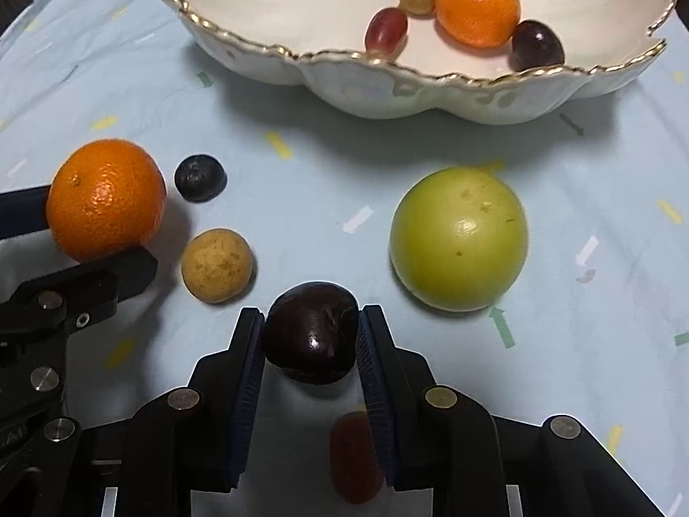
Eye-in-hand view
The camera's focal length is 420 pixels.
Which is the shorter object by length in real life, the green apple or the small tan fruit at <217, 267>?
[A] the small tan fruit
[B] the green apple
A
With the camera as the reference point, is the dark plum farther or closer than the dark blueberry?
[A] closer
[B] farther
A
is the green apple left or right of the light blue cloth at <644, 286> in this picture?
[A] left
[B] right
A
